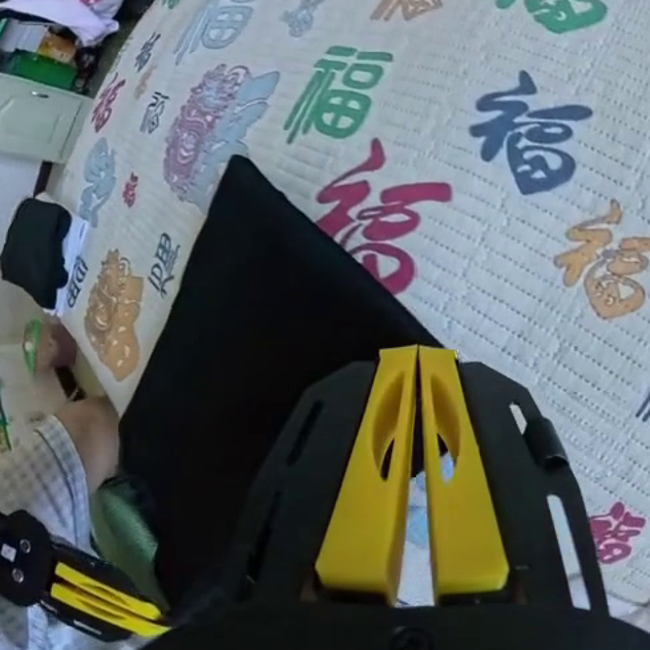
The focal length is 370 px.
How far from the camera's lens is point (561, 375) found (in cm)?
20.2

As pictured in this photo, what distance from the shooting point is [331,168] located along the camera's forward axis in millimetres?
300

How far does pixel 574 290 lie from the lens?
0.198 meters

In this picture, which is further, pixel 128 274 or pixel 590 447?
pixel 128 274

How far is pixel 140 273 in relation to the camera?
486 millimetres

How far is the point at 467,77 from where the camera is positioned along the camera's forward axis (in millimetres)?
232

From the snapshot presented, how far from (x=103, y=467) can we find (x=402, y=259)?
65.6cm

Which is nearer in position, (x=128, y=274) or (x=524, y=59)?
(x=524, y=59)

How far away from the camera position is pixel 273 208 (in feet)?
1.080

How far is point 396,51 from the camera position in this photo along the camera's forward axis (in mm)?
268

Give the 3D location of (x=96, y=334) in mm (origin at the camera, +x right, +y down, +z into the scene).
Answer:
(-377, 8, 568)

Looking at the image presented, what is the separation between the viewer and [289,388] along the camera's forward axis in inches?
12.60

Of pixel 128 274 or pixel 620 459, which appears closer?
pixel 620 459

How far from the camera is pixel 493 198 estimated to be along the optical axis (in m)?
0.225

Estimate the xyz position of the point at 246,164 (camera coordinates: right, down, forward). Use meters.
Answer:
(-0.082, -0.156, 0.355)

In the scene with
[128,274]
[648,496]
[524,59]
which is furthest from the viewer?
[128,274]

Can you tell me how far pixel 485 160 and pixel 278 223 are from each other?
0.584 ft

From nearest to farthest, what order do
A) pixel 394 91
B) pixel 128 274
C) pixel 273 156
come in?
pixel 394 91, pixel 273 156, pixel 128 274

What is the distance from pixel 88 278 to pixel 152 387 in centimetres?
28.6

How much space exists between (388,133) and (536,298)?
16.8cm

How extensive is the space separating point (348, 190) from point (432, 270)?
0.097 metres

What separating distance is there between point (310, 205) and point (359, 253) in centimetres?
6.8

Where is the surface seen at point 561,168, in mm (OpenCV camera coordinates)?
(147, -107, 199)
